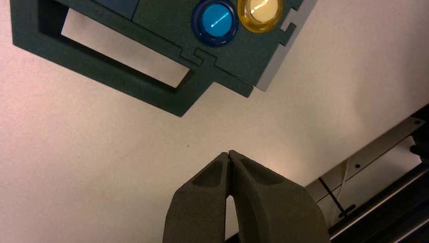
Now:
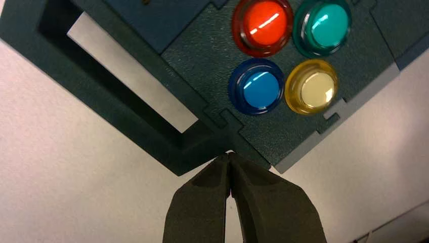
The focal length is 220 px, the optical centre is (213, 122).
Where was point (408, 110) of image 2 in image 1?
[347, 33]
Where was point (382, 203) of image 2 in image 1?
[339, 135]
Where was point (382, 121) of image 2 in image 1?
[324, 46]
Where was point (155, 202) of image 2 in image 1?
[110, 140]
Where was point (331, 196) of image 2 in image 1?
[286, 129]
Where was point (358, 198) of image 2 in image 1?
[314, 130]
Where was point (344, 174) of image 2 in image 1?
[295, 105]
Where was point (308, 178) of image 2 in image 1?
[260, 109]
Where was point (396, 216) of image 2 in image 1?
[355, 149]
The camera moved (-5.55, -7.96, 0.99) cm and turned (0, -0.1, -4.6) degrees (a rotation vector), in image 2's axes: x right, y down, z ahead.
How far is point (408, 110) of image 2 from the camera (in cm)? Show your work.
Match in image 1: (347, 33)
Lens distortion: small
Without the rotation = (347, 33) rotated by (0, 0.1, 4.6) degrees = (354, 44)
Disparity in y = 44 - 110 = -66 px
Pixels from centre = 44 - 122 = -78 px
Depth = (focal length · move down - pixels from centre · move ahead) / disparity = (220 · (-7.96) - (-78) · 0.99) / (-66) = (-1751.2 - (-77.22)) / (-66) = -1673.98 / (-66) = 25.4 cm
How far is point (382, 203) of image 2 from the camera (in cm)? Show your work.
Match in image 1: (339, 135)
Lens distortion: small
Without the rotation = (339, 135) rotated by (0, 0.1, 4.6) degrees = (338, 145)
Disparity in y = 145 - 203 = -58 px
Pixels from centre = 145 - 122 = 23 px
Depth = (focal length · move down - pixels from centre · move ahead) / disparity = (220 · (-7.96) - 23 · 0.99) / (-58) = (-1751.2 - 22.77) / (-58) = -1773.97 / (-58) = 30.6 cm
